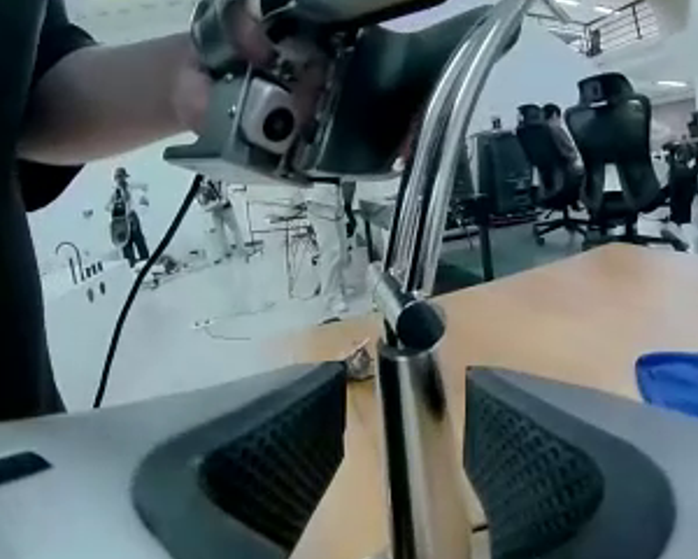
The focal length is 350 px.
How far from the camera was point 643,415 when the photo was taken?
5.9 centimetres

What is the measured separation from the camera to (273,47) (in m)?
0.15

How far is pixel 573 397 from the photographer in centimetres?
7.3

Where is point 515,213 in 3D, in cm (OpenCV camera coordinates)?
(166.0, -62.9, 322.4)

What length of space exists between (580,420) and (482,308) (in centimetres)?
62.4

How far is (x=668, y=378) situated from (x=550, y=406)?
0.40 metres

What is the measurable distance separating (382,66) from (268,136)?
0.220ft

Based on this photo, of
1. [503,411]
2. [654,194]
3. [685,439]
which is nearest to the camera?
[685,439]

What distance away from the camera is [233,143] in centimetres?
16.1

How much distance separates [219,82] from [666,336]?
60.3cm

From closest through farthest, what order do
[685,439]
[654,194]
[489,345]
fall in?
1. [685,439]
2. [489,345]
3. [654,194]

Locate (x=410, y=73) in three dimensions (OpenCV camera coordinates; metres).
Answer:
(0.028, -0.099, 0.149)

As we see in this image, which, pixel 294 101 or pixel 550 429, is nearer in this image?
pixel 550 429

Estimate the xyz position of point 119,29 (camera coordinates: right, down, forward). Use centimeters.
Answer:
(-245.6, -237.4, 277.0)

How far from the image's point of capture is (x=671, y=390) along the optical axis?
293mm

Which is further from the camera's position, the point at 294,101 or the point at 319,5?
the point at 294,101

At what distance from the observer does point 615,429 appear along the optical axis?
58mm

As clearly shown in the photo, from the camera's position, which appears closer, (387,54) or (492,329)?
(387,54)

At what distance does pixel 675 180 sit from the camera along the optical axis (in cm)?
165.3

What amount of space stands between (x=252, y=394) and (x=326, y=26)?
0.15m

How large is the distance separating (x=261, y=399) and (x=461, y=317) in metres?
0.60

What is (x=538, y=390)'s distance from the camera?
0.08 meters

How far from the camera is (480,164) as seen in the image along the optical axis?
320.6cm
